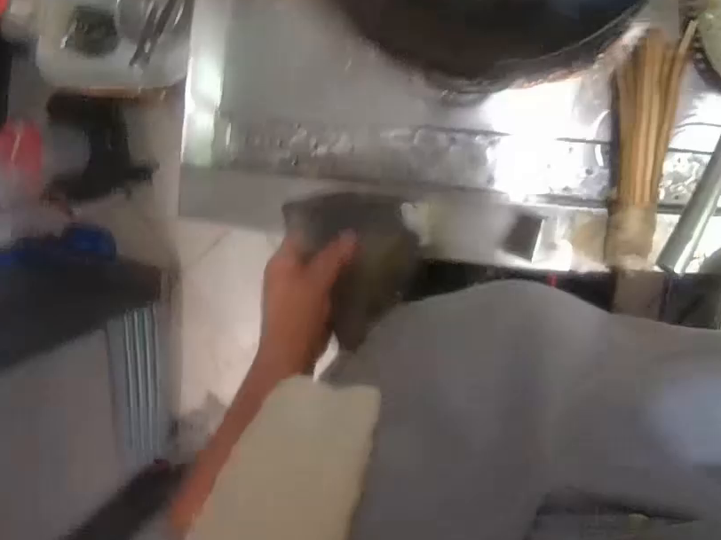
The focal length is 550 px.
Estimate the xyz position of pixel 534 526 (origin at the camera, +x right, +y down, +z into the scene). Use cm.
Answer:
(6.7, 10.9, 19.9)

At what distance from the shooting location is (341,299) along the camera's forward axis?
481 mm

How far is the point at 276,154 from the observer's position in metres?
0.717

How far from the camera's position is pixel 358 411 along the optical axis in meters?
0.324

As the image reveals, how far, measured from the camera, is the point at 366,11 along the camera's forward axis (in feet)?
1.892

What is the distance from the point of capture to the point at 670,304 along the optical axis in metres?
0.903

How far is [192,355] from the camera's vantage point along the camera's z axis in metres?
1.505

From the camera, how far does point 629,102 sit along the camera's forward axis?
1.772 ft

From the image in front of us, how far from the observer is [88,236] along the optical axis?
136.4cm

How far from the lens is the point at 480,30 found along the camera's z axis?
57.9cm
